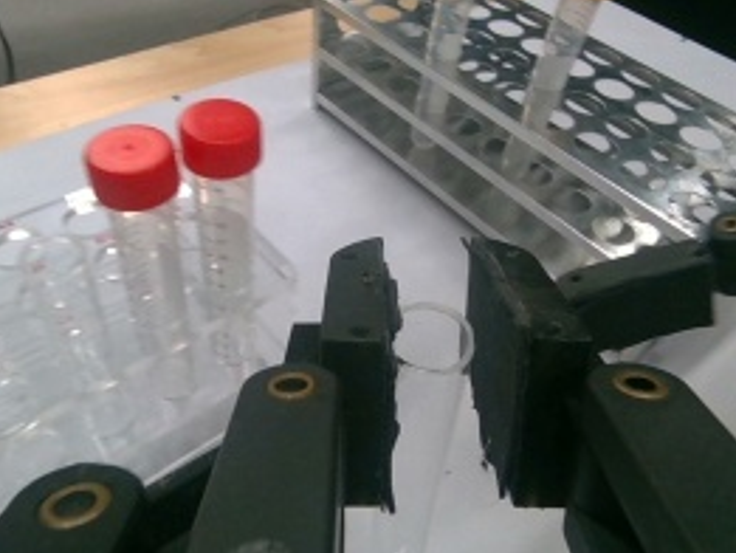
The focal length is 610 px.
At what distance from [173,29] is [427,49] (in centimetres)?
183.5

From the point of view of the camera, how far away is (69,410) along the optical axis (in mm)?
163

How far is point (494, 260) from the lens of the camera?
0.102 m

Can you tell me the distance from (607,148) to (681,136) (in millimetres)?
39

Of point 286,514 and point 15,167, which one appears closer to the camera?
point 286,514

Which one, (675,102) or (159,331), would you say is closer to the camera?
(159,331)

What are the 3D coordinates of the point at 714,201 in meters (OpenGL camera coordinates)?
(0.134, 0.029, -0.237)

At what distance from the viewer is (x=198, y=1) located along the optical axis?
2.042 metres

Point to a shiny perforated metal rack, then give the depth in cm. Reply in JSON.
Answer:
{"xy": [596, 114], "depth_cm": 27.4}

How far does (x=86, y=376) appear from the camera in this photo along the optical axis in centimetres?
16.7

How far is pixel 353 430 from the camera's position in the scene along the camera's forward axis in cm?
8.3

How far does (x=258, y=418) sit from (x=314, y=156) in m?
0.302

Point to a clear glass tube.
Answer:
(415, 433)

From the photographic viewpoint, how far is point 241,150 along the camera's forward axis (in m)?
0.152

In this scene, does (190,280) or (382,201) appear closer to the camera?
(190,280)

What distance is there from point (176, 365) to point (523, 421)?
0.139 m

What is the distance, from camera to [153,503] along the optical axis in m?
0.067

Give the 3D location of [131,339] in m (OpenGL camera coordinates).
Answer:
(-0.069, -0.018, -0.177)

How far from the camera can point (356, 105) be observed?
364 mm
